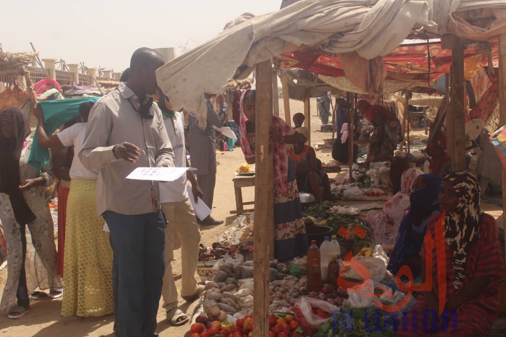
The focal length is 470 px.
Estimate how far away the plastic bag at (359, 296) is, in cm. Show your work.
Endpoints: (370, 279), (370, 306)
Physical size ≈ 21.7 cm
Size in the image = 306 - 279 = 27 px
Distance = focal length * physical size / size in the image = 470 * 21.7 / 27 = 377.7 cm
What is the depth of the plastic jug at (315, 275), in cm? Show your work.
Endpoints: (313, 259), (315, 291)
Physical size ≈ 28.8 cm
Size in the image = sqrt((315 - 313)^2 + (291 - 259)^2) = 32 px
Distance = focal length * physical size / size in the image = 470 * 28.8 / 32 = 423.0 cm
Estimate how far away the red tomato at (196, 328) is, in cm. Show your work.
Endpoints: (190, 328), (205, 328)
Physical size ≈ 11.8 cm
Size in the image = 205 - 190 = 15 px
Distance = focal length * physical size / size in the image = 470 * 11.8 / 15 = 369.7 cm
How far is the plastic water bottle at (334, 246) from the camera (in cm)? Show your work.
Endpoints: (335, 235), (335, 256)
Physical size ≈ 20.2 cm
Size in the image = 256 - 235 = 21 px
Distance = focal length * physical size / size in the image = 470 * 20.2 / 21 = 452.1 cm
